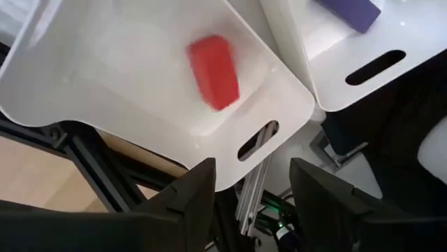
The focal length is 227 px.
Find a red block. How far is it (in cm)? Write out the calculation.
Position in the image: (212, 71)
Edges: (206, 36), (221, 108)
Span in pixels = √((221 - 206)² + (108 - 36)²) = 74 px
Real span ≈ 6.9 cm
Distance from the camera = focal length · real span / span in pixels = 227 · 6.9 / 74 = 21.2 cm
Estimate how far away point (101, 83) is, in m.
0.21
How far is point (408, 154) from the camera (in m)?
0.61
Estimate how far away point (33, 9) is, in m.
0.11
